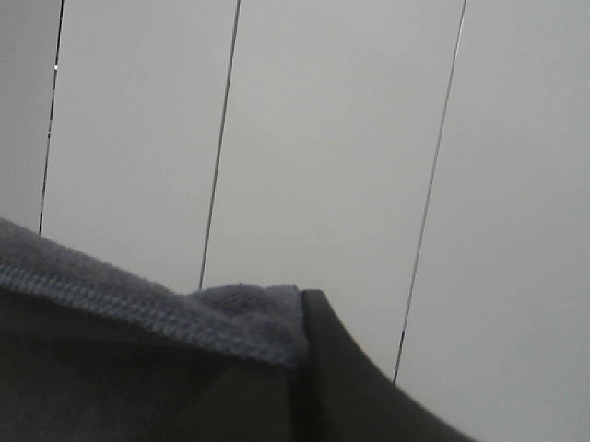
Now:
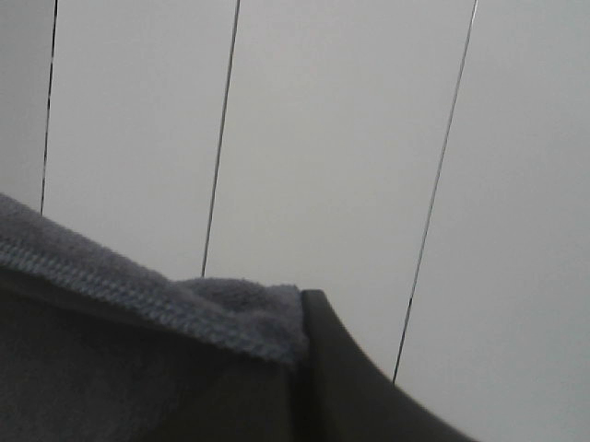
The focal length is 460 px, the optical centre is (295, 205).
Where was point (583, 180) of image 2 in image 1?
[558, 228]
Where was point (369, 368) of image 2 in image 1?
on the gripper
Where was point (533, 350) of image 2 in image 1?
[518, 393]
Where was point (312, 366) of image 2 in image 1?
on the gripper
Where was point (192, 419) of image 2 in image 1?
on the gripper
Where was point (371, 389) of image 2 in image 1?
on the gripper
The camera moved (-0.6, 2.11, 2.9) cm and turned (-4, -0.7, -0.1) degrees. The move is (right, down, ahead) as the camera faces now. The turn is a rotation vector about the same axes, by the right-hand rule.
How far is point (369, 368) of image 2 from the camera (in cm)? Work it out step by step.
In image 1: it moves with the camera, so can't triangulate
Depth by eye ≈ 8.2 cm
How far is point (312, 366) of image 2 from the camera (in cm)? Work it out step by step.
In image 1: it moves with the camera, so can't triangulate
Depth by eye ≈ 8.3 cm
